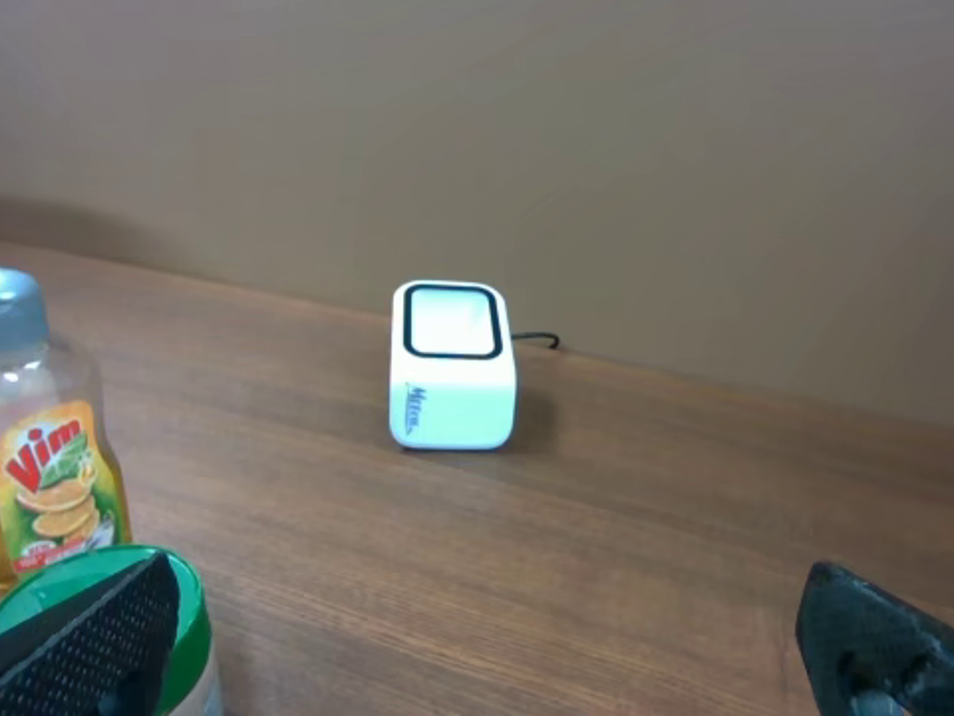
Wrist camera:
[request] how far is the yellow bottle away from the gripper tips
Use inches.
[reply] 10.2 in
